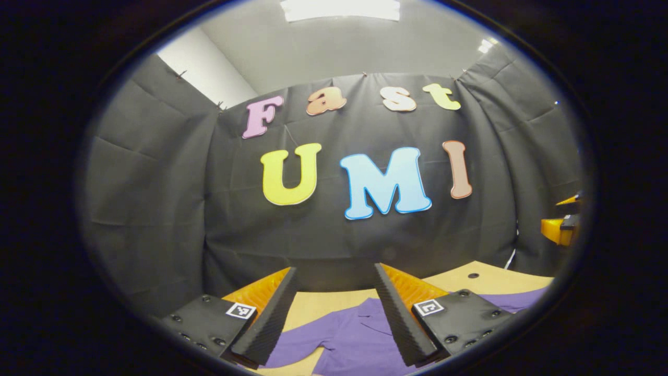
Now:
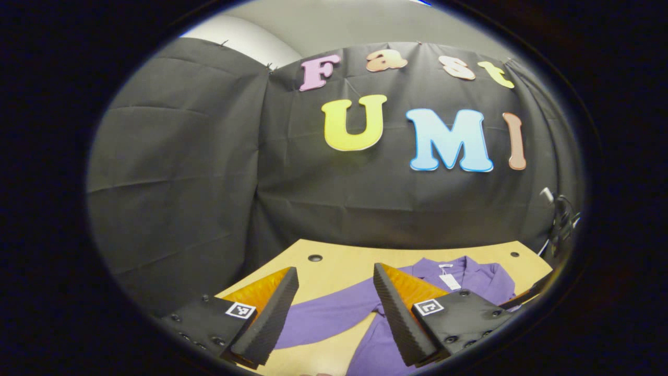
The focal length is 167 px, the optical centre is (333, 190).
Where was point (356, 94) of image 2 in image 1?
[293, 143]
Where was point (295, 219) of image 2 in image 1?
[244, 268]
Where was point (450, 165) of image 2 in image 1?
[385, 210]
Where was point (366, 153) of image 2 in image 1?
[303, 205]
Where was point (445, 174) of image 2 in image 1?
[381, 219]
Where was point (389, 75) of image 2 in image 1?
[327, 119]
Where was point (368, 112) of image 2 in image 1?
[303, 163]
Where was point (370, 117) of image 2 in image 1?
[305, 169]
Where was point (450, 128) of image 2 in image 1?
[384, 172]
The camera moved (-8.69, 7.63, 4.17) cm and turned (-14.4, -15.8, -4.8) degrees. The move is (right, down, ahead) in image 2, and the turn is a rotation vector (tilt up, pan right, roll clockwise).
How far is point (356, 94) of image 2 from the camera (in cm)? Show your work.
Same point in image 1: (293, 143)
Lens distortion: too large to triangulate
Depth by eye ~ 82.7 cm
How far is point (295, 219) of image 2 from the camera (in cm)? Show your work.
Same point in image 1: (244, 268)
Lens distortion: too large to triangulate
Depth by eye ~ 95.2 cm
